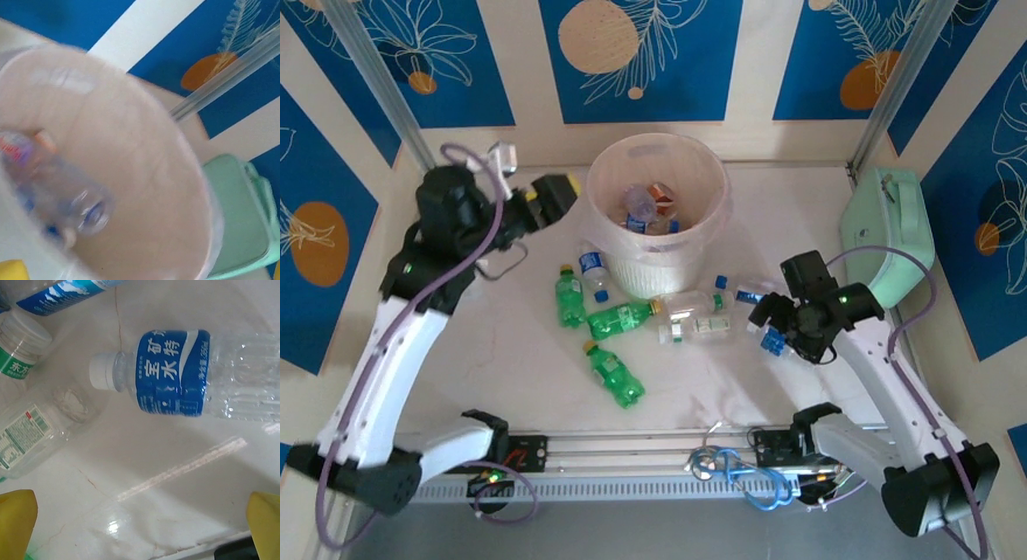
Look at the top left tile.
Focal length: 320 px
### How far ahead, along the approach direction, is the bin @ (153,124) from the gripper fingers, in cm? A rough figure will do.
32 cm from the fingertips.

